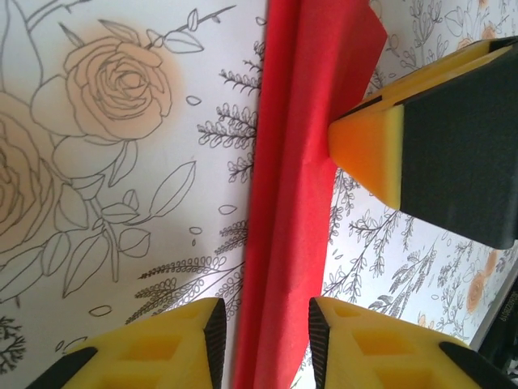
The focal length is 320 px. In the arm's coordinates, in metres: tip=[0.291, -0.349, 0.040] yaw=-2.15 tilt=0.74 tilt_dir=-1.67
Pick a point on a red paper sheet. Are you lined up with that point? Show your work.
Red paper sheet: at (324, 44)
Going straight down, the gripper lands at: (224, 285)
Offset right in the picture ≈ 0.039 m
Offset up in the picture ≈ 0.085 m
Picture right, in the arm's axes = (cos(yaw), sin(yaw)) = (cos(-2.15), sin(-2.15)) = (-0.547, -0.837)
Picture up, in the arm's axes = (-sin(yaw), cos(yaw)) = (0.837, -0.547)
Move = offset right * picture right + offset up * picture up = 0.039 * (-0.547, -0.837) + 0.085 * (0.837, -0.547) = (0.050, -0.079) m
New position = tip + move = (0.291, -0.349) + (0.050, -0.079) = (0.341, -0.428) m
Length of the move = sqrt(0.050^2 + (-0.079)^2) = 0.093 m
Lined up (within 0.02 m)? 0.093 >= 0.02, so no
